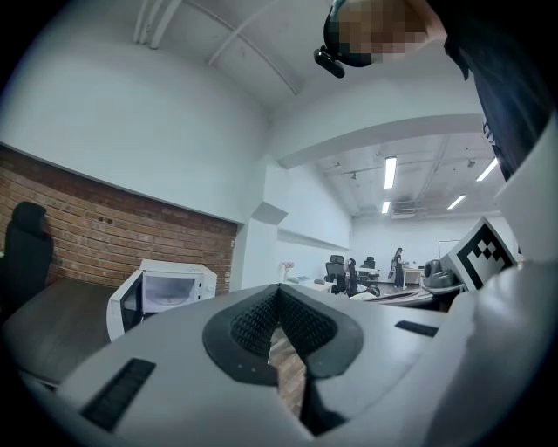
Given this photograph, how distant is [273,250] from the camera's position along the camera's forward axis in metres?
1.42

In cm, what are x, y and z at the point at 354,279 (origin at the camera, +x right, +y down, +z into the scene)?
(155.5, 117.5, 232.6)

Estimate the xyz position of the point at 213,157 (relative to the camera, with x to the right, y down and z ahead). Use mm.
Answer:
(-549, -548, 985)

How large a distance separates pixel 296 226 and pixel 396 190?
12.180 feet

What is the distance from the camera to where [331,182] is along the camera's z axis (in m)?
3.35

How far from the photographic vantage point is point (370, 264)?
479.5cm

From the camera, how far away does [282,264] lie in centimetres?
179.4

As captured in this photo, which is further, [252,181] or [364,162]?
[364,162]

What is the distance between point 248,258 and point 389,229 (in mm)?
6083

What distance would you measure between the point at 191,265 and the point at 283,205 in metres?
0.99

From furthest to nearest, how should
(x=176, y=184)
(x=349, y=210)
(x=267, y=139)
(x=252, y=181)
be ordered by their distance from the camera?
(x=349, y=210) > (x=267, y=139) > (x=252, y=181) > (x=176, y=184)

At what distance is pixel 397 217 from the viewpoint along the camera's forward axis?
4.29 m

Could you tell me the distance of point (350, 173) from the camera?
280.3cm

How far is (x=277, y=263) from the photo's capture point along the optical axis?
1.77 meters

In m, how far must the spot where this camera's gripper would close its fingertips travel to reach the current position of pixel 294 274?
2.13

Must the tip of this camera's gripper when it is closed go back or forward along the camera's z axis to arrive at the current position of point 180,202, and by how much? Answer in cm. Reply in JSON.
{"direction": "forward", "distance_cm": 67.8}

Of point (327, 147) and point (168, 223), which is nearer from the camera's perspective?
point (168, 223)

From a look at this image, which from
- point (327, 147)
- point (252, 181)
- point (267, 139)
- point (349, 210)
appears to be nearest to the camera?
point (327, 147)

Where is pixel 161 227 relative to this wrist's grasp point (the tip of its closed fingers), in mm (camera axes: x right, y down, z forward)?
(-863, -14, 673)

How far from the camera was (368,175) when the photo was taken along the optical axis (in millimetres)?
2819

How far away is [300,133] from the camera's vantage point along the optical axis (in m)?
1.21

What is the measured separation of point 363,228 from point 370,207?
3.971 ft

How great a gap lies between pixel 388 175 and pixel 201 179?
319.8 cm

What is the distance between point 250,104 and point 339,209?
3.63 meters

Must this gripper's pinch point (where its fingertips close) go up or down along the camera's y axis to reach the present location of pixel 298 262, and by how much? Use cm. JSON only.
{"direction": "down", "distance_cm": 64.2}

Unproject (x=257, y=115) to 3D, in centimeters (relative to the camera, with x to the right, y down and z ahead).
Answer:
(-26.0, -136.8, 140.7)

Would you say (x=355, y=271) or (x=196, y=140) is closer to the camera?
(x=196, y=140)
